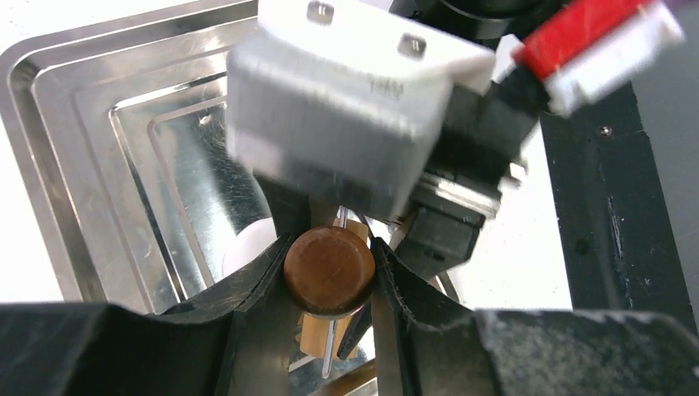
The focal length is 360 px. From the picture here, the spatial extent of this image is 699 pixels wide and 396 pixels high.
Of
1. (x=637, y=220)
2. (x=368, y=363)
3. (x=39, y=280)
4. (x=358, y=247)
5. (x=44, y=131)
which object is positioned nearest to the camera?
(x=368, y=363)

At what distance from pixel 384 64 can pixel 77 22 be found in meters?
0.34

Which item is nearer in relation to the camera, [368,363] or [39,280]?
[368,363]

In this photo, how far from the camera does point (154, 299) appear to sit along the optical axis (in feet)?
0.85

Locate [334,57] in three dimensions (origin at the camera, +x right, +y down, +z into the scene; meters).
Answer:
(-0.003, -0.027, 0.067)

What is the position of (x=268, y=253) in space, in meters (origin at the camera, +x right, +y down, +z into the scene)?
(-0.026, 0.017, 0.118)

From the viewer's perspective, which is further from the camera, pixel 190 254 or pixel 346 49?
pixel 190 254

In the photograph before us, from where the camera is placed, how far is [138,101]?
286 millimetres

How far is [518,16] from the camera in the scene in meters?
0.13

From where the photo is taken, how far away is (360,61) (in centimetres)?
6.8

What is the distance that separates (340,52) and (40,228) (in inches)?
11.42

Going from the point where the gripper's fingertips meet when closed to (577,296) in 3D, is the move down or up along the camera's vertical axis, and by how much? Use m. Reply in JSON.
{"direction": "down", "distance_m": 0.070}

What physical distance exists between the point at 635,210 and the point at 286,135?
1.381 feet

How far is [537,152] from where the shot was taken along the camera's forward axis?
35.2cm

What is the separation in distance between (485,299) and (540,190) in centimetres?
12.3

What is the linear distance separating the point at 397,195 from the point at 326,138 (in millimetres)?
19

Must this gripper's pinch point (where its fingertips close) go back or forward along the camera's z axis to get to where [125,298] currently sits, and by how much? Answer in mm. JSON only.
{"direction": "forward", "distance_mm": 105}

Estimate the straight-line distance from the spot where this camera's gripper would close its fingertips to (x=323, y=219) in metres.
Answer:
0.01

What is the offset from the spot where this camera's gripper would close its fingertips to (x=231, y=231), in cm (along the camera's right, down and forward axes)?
(-8.6, 0.6, 13.0)

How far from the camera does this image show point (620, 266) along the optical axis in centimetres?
34.1

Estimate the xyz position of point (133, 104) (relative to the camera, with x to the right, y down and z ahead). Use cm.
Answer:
(-17.3, -7.9, 28.5)

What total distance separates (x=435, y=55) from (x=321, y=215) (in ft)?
0.28

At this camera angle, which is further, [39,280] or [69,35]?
[69,35]

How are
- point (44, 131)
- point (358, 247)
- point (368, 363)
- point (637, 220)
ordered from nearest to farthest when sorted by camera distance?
point (368, 363)
point (358, 247)
point (44, 131)
point (637, 220)

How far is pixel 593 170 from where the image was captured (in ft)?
1.18

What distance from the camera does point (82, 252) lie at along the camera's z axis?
255 millimetres

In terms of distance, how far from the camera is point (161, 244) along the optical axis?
0.875ft
